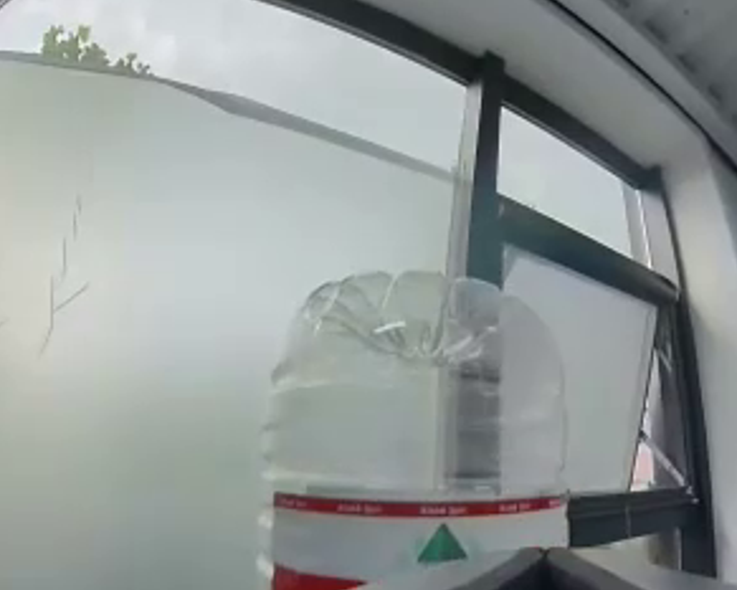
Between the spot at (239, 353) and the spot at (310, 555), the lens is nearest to the spot at (310, 555).
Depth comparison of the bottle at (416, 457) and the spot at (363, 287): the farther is the spot at (363, 287).
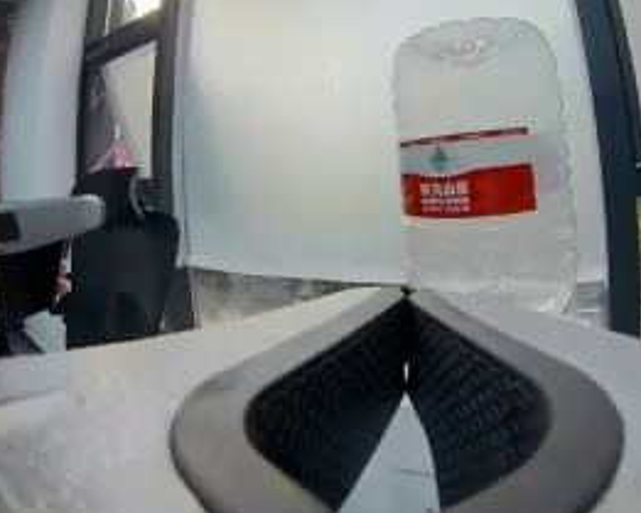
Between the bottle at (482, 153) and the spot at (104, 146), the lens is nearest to the bottle at (482, 153).
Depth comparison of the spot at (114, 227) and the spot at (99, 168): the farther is the spot at (99, 168).
